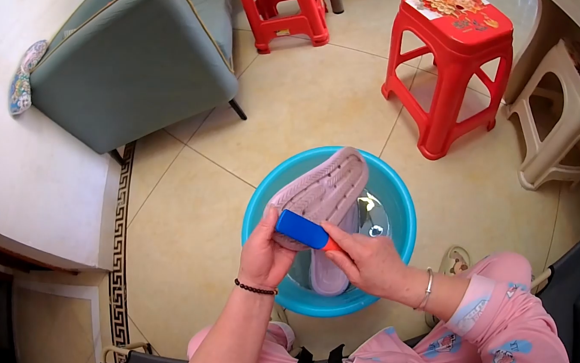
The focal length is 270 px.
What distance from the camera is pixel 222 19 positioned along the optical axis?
947 millimetres

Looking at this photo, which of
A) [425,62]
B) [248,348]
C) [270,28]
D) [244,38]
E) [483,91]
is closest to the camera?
[248,348]

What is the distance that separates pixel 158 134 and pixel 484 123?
1510mm

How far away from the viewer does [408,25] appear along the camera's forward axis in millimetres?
608

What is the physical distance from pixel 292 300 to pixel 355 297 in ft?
0.419

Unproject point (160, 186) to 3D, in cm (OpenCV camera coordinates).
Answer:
(-59.3, 3.2, 111.5)

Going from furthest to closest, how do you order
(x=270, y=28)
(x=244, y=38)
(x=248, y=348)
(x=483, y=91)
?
(x=244, y=38) → (x=270, y=28) → (x=483, y=91) → (x=248, y=348)

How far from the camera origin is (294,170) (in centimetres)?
58.5

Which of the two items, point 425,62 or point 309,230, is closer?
point 309,230

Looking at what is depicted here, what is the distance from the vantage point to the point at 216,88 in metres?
0.886

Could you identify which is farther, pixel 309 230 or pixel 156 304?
pixel 156 304

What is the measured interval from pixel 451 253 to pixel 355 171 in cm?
49.0

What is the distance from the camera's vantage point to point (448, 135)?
74.8 centimetres

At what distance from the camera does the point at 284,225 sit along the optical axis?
1.146 ft

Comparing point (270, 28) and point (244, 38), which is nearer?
point (270, 28)

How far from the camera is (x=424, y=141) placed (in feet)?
2.725

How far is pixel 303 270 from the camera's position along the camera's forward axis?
625 mm

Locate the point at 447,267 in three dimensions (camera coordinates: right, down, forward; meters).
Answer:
(0.470, 0.264, 0.656)

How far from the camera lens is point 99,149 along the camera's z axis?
3.416 ft

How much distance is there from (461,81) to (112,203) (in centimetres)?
151.4

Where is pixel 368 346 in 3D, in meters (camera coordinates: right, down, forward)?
(0.168, 0.339, 0.451)

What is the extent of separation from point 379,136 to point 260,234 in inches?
28.94

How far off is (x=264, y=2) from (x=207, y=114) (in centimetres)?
77.7
